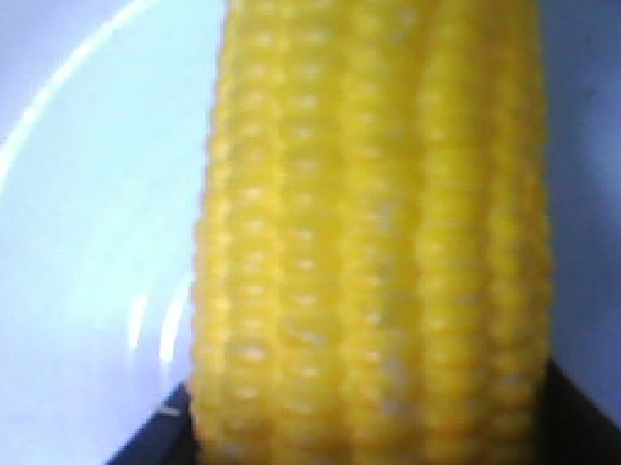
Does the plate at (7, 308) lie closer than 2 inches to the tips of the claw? Nope
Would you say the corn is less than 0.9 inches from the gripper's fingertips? Nope
